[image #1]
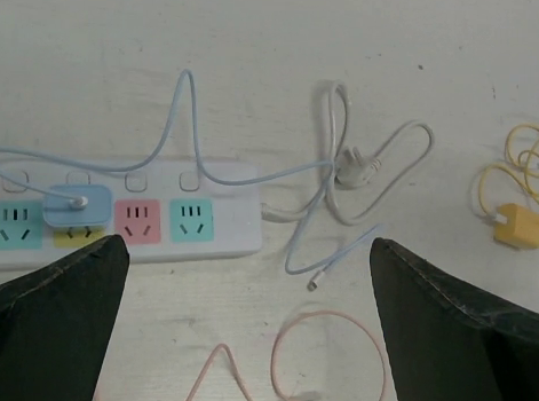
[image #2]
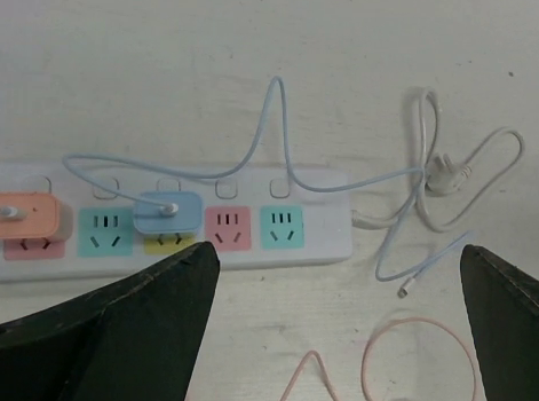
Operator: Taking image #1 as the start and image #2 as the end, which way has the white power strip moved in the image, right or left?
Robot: right
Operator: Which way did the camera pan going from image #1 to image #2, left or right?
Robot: left
